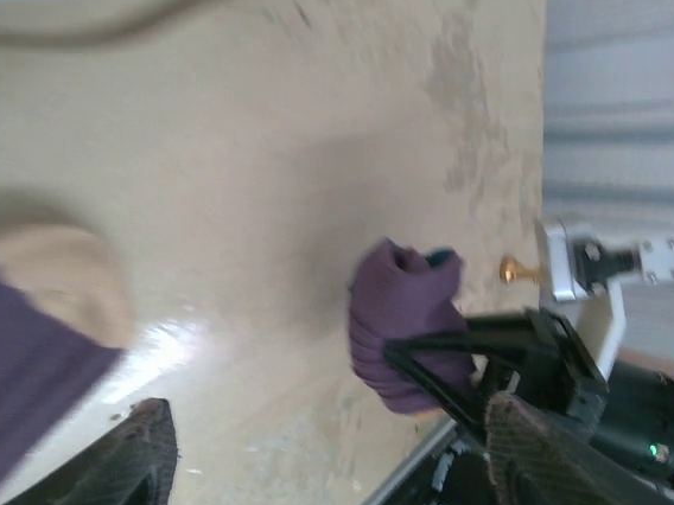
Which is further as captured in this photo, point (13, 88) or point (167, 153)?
point (167, 153)

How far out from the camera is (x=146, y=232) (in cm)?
21.7

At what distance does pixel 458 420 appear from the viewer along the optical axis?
0.251m

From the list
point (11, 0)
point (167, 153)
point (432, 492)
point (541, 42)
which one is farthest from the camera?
point (541, 42)

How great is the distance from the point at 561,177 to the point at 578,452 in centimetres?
59.6

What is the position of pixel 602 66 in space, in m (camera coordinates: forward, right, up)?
(0.526, 0.298, 0.209)

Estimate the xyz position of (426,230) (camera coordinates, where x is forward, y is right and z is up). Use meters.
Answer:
(0.395, 0.076, 0.019)

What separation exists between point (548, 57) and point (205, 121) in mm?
484

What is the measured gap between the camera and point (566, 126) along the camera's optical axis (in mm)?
571

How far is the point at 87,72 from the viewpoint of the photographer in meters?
0.189

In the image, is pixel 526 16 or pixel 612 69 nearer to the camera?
pixel 526 16

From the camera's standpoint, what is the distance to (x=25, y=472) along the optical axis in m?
0.193

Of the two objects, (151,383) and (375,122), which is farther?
(375,122)

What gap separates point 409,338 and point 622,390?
10.7 cm

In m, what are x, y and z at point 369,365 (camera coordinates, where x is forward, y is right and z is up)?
(0.269, 0.019, -0.066)

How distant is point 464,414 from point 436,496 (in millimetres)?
263

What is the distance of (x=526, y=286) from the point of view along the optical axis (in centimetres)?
58.4

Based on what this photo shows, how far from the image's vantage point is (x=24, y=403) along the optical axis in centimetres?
17.8

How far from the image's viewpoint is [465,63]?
40.1cm

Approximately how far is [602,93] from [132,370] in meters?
0.564

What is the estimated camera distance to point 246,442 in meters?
0.283

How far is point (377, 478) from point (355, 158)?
0.276 meters

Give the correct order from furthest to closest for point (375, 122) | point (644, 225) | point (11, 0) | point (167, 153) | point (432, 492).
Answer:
point (644, 225) → point (432, 492) → point (375, 122) → point (167, 153) → point (11, 0)
